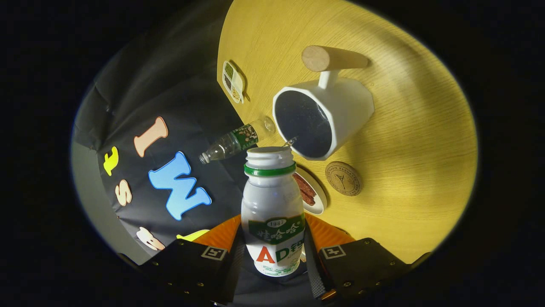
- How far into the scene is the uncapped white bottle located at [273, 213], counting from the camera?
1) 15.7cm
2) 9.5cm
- 2)
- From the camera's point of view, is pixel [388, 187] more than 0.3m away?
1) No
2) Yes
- 1)
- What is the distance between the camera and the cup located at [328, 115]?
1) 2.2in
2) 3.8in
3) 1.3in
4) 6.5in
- 2)
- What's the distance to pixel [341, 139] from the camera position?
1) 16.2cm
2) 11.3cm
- 2)
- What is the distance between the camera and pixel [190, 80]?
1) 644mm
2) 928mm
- 1)
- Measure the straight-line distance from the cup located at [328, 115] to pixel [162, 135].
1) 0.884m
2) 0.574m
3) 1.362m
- 1)
